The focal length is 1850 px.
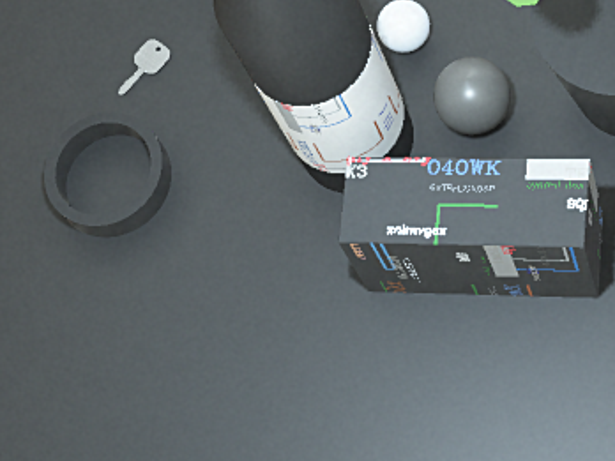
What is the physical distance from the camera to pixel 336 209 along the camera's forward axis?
137.4 cm

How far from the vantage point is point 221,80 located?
1436 mm

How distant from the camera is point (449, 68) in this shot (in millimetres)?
1338

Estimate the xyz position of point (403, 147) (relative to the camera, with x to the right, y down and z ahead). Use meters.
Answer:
(0.071, -0.061, 1.357)

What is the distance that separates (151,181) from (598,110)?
1.118 ft

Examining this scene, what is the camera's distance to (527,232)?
1.221 metres

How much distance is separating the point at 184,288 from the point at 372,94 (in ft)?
0.736

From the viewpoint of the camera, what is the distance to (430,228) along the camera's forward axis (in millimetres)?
1238

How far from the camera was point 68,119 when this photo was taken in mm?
1456

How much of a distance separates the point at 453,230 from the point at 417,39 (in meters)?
0.205

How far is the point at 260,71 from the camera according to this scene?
119.8cm

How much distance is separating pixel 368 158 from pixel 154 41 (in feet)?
0.883

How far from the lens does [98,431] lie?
135.4 centimetres

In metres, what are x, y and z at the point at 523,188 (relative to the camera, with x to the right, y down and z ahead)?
(0.145, -0.028, 1.233)
